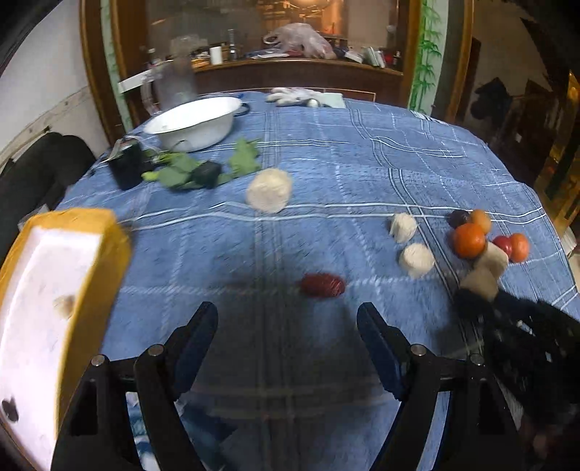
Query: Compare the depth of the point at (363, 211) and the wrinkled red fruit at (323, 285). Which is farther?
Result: The point at (363, 211).
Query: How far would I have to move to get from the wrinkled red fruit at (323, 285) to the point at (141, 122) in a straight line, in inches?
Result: Just about 42.3 in.
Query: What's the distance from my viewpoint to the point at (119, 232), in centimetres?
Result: It's 14.1 cm away.
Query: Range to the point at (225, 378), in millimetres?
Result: 107 mm or so.
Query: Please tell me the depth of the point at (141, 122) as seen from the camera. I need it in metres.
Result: It's 0.735 m away.
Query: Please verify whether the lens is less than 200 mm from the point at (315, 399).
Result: yes
